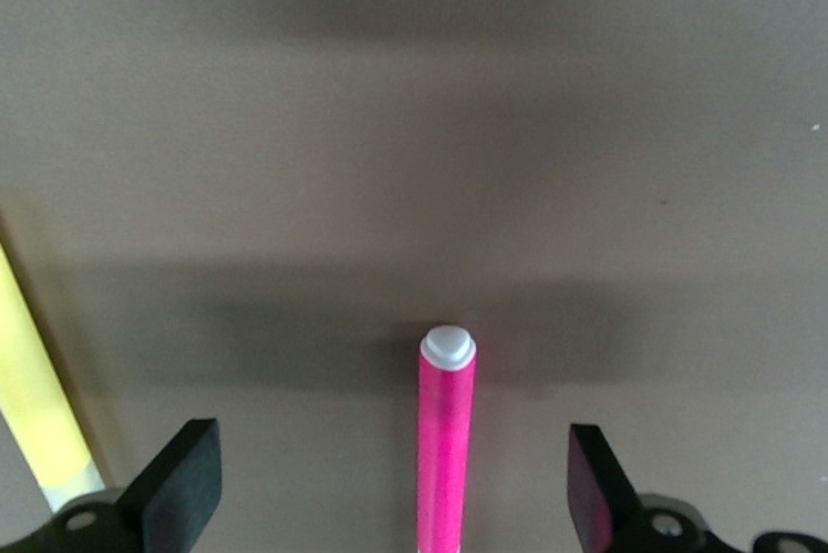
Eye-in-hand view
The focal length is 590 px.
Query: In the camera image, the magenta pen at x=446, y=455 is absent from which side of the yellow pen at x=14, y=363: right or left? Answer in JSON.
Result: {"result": "left"}
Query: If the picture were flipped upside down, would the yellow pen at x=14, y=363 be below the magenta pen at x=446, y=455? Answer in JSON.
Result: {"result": "yes"}
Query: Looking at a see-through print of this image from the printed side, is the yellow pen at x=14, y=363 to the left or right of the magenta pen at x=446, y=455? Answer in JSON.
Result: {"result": "left"}
